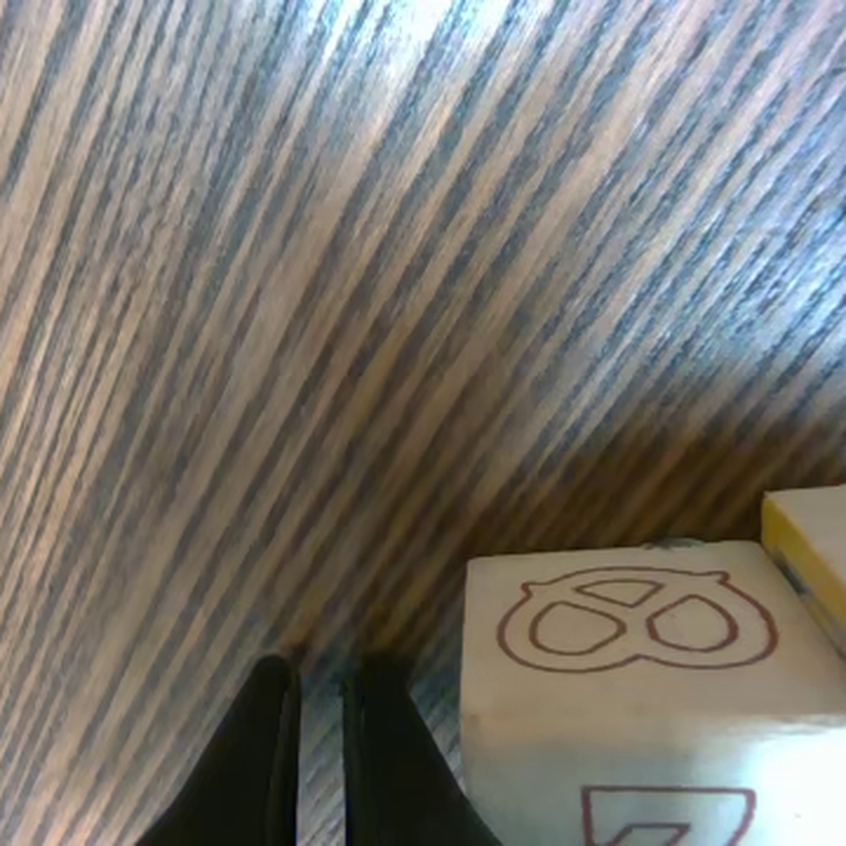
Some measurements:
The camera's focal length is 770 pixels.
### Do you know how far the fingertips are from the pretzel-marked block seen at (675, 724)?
approx. 49 millimetres

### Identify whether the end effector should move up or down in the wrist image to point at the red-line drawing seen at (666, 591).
up

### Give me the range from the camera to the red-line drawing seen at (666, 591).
approx. 72 millimetres

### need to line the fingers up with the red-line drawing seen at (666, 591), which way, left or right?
right

